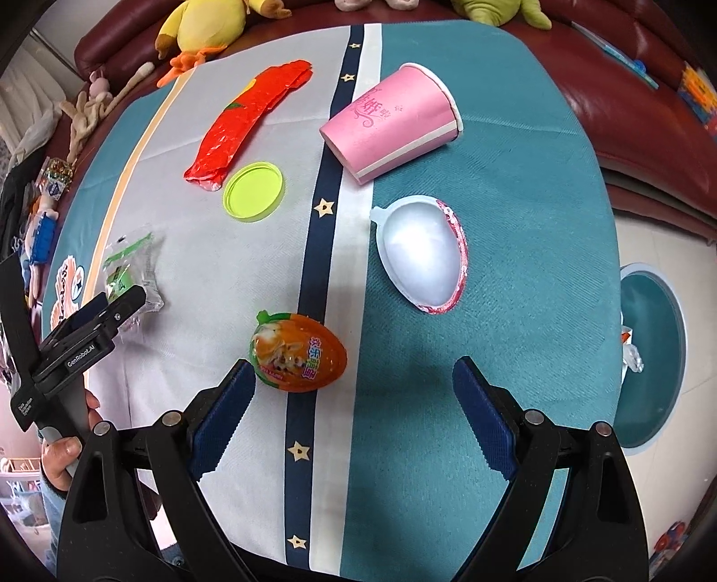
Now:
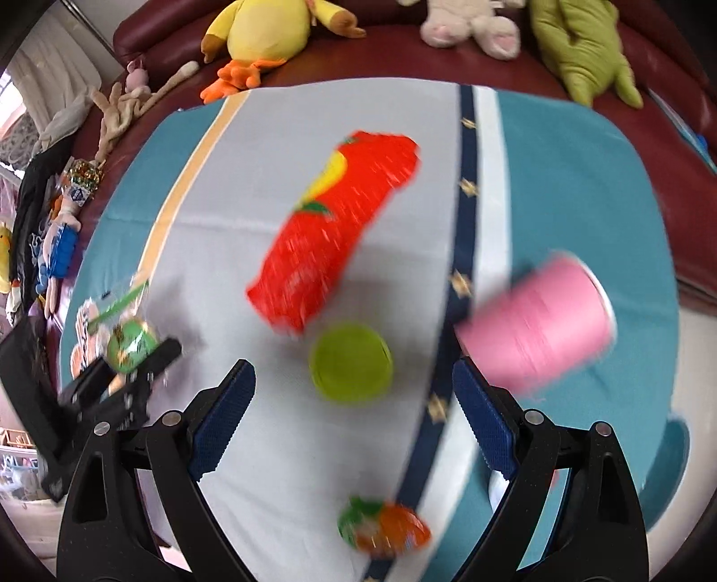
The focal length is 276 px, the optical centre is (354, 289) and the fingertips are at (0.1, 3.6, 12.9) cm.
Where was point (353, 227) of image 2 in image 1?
[258, 110]
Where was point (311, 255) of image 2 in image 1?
[227, 131]
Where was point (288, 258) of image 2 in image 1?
[213, 137]
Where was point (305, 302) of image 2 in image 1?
[221, 158]
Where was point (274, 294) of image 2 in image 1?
[201, 161]
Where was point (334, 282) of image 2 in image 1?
[242, 142]
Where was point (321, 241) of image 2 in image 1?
[234, 121]
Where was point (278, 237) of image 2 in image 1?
[208, 131]
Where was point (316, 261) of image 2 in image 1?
[230, 133]
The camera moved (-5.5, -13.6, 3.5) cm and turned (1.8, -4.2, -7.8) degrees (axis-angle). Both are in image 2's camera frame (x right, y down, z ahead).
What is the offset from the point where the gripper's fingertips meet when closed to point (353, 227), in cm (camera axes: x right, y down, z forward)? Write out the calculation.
Same point in image 1: (258, 110)
Lens distortion: too large to triangulate
Depth ≈ 19.7 cm
Right of the camera = (x - centre x) · depth / focal length = (353 - 354) · 19.7 / 276 = -0.1 cm
Down from the camera = (y - centre y) · depth / focal length = (227 - 289) · 19.7 / 276 = -4.4 cm
From the fingertips = (right, down, depth) - fingertips = (-0.1, -4.4, 19.7) - (0.1, 3.6, 12.9) = (-0.2, -8.0, 6.8) cm
Is that point where the fingertips would close? no
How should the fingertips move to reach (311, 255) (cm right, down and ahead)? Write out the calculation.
Same point in image 1: (227, 131)
Lens distortion: too large to triangulate
Depth ≈ 19.2 cm
Right of the camera = (x - centre x) · depth / focal length = (311 - 354) · 19.2 / 276 = -3.0 cm
Down from the camera = (y - centre y) · depth / focal length = (255 - 289) · 19.2 / 276 = -2.4 cm
From the fingertips = (right, down, depth) - fingertips = (-3.0, -2.4, 19.2) - (0.1, 3.6, 12.9) = (-3.1, -6.0, 6.3) cm
Is that point where the fingertips would close? no
